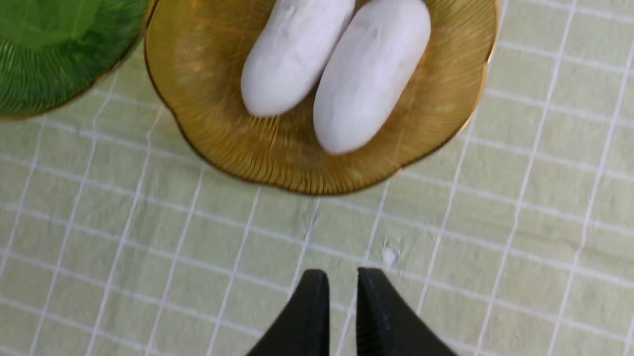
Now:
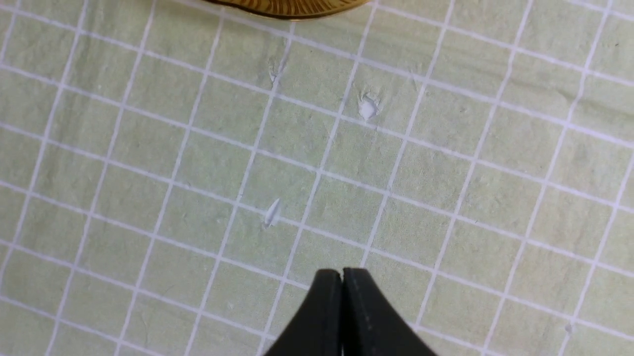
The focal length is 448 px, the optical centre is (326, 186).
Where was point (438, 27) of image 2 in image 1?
[448, 188]
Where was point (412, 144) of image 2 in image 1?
[433, 286]
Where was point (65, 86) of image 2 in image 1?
[126, 241]
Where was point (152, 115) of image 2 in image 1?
[201, 265]
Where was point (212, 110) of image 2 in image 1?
[253, 260]
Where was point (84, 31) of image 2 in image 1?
[142, 196]
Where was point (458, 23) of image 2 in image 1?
[466, 183]
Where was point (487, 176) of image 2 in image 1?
[504, 314]
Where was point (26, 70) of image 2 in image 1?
[93, 228]
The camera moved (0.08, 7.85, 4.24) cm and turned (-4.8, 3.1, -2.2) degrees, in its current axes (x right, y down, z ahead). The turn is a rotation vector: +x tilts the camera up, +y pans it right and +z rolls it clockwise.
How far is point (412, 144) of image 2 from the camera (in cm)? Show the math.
Same point in image 1: (433, 286)
Lens distortion: small
With the camera's turn undone = (433, 286) rotated by (4.8, -3.1, 2.2) degrees = (403, 250)
Parallax in y = 250 − 144 = 106 px
Pixels from centre = 250 − 186 = 64 px
Depth = (focal length × move down − pixels from centre × move ahead) / parallax = (448 × 7.85 − 64 × 4.24) / 106 = (3516.8 − 271.36) / 106 = 3245.44 / 106 = 30.6 cm
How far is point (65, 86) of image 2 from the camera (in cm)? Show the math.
Same point in image 1: (126, 241)
Lens distortion: small
With the camera's turn undone = (126, 241) rotated by (4.8, -3.1, 2.2) degrees = (96, 196)
Parallax in y = 196 − 86 = 110 px
Pixels from centre = 196 − 186 = 10 px
Depth = (focal length × move down − pixels from centre × move ahead) / parallax = (448 × 7.85 − 10 × 4.24) / 110 = (3516.8 − 42.4) / 110 = 3474.4 / 110 = 31.6 cm
